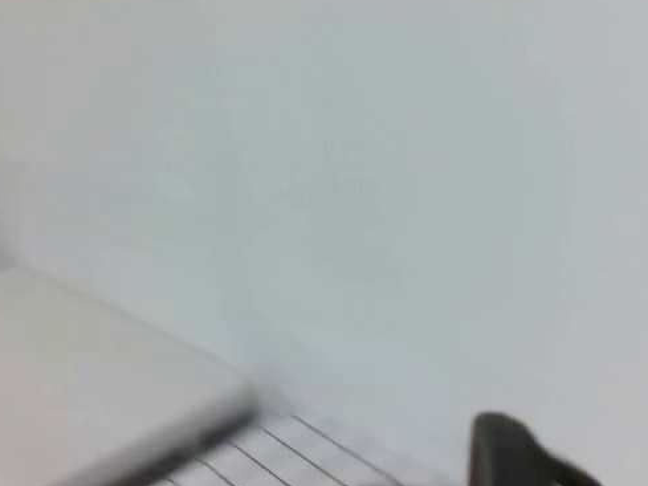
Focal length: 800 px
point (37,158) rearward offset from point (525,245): 41.3 centimeters.
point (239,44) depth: 70.9 centimeters.
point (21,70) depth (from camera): 95.2 centimeters.
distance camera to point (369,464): 74.3 centimeters.
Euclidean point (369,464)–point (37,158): 57.6 centimeters.
